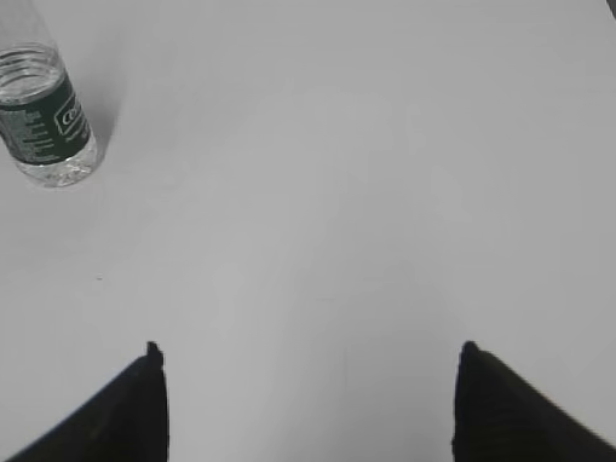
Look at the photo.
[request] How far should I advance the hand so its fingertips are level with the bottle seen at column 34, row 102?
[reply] approx. 29.9 cm
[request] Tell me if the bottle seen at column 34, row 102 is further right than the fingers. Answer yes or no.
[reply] no
